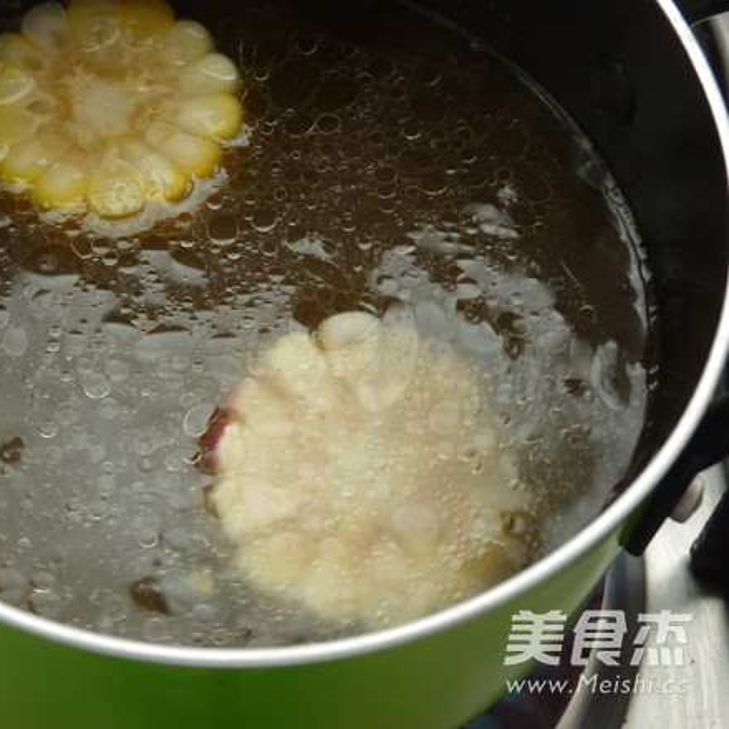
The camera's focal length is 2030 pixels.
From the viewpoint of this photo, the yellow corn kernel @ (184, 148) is 37 centimetres away.
